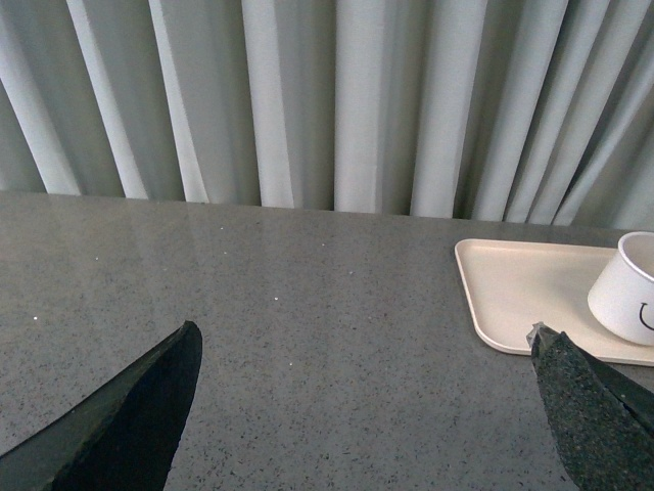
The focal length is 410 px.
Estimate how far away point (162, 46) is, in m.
0.556
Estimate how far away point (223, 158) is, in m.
0.694
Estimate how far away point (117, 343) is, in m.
0.429
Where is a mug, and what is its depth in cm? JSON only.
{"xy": [620, 297], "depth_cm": 41.1}
